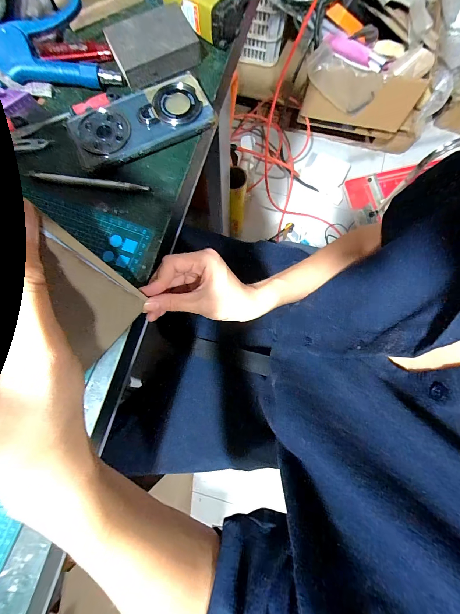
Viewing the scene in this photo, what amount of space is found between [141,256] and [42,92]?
0.253 meters

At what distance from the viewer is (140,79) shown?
0.325 meters

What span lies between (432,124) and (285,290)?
4.747 ft

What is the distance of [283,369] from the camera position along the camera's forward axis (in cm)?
33.2

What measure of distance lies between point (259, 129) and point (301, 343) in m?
1.160

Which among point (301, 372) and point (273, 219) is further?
point (273, 219)

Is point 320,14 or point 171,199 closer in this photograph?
point 171,199

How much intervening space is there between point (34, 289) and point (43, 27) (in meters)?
0.399

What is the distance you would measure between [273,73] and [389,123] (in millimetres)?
531

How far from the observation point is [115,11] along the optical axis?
35.5 cm

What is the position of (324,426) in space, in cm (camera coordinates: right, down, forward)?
(8.3, 10.5, 23.3)

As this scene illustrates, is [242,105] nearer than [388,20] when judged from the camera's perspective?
No

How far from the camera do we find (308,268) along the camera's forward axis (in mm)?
345

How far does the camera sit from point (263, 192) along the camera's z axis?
1139 millimetres

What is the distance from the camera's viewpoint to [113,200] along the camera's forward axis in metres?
0.302

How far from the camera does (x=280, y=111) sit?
1081 millimetres

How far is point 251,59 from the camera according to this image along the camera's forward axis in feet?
3.537

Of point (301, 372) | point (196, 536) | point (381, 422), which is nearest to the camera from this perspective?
point (381, 422)

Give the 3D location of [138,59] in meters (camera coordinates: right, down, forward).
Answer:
(-0.108, -0.291, 0.314)

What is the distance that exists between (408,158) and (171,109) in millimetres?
1289

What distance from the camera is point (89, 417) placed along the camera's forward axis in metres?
0.258

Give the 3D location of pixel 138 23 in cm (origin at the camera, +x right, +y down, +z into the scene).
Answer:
(-10.9, -33.7, 31.7)

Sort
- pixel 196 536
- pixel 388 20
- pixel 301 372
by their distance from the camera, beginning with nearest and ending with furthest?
pixel 196 536, pixel 301 372, pixel 388 20
